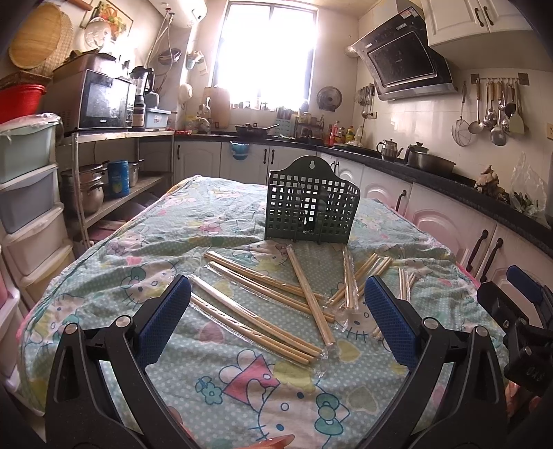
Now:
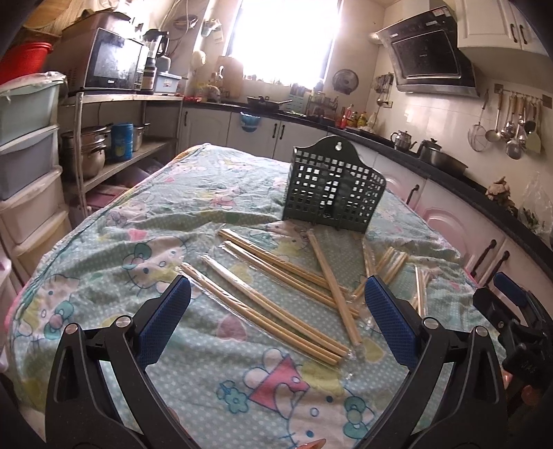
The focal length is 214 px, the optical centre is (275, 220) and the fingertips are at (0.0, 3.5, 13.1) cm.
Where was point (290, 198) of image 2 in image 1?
[269, 218]
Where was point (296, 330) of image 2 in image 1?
[271, 334]
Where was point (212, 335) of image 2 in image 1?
[194, 339]
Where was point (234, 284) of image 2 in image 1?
[216, 297]
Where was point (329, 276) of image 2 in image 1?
[304, 285]
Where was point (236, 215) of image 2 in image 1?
[220, 238]
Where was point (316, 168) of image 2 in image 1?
[291, 188]
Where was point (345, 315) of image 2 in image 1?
[318, 319]
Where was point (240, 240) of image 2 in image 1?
[223, 260]
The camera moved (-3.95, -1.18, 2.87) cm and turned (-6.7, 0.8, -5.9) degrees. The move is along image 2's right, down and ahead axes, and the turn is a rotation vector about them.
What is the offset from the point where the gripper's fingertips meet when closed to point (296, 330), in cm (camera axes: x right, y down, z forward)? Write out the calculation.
Same point in image 1: (271, 334)
Lens distortion: too large to triangulate
Depth by eye ≈ 18.6 cm
Right of the camera ≈ 2.0 cm
Down from the camera ≈ 10.5 cm
Offset = (right, down, depth) - fingertips = (2.0, 10.5, 18.6) - (0.0, 3.5, 13.1) = (2.0, 7.0, 5.5) cm
Would closing now pinch that exact spot? no
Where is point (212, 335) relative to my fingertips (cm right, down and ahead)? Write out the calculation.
Same point in image 1: (194, 339)
Lens distortion: too large to triangulate
Depth by eye ≈ 16.1 cm
Right of the camera ≈ -5.5 cm
Down from the camera ≈ 10.1 cm
Offset = (right, down, depth) - fingertips = (-5.5, 10.1, 16.1) - (0.0, 3.5, 13.1) = (-5.5, 6.6, 3.0) cm
Would closing now pinch that exact spot? no
